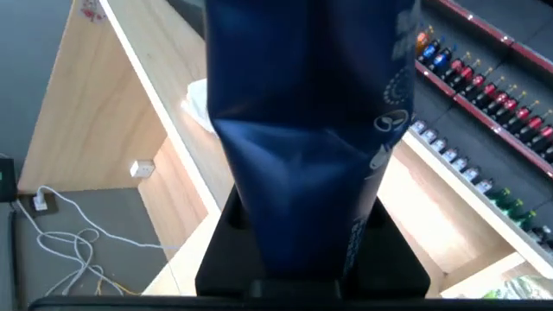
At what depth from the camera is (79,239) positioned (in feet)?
3.820

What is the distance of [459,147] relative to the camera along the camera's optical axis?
1.665 metres

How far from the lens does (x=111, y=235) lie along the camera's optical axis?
124.7 centimetres

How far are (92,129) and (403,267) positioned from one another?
127.2 cm

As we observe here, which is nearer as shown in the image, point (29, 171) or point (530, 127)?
point (29, 171)

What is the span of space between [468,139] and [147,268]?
1.832 meters

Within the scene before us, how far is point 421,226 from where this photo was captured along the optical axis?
65.3cm

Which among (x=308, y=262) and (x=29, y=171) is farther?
(x=29, y=171)

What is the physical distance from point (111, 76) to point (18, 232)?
2.305ft

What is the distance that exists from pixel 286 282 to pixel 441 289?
626 mm

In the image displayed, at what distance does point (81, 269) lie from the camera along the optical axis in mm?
1093

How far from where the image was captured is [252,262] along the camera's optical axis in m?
0.070

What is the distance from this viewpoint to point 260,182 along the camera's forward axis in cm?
5.6

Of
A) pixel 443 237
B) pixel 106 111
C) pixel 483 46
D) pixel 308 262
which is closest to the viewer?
pixel 308 262

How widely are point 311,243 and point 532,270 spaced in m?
0.615

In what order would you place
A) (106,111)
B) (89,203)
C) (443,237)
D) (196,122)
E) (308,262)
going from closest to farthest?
(308,262) → (196,122) → (443,237) → (106,111) → (89,203)

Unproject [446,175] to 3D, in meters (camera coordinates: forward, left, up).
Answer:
(0.558, -0.337, -0.041)

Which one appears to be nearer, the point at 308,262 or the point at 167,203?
the point at 308,262

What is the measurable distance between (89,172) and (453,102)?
197.9cm

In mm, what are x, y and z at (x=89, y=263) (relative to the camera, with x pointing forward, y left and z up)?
(1126, 742, -431)

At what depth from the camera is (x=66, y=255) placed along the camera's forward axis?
1.105 m

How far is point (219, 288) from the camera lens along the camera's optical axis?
0.065 metres

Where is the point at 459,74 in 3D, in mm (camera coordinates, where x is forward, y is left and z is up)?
(1692, -1102, 482)
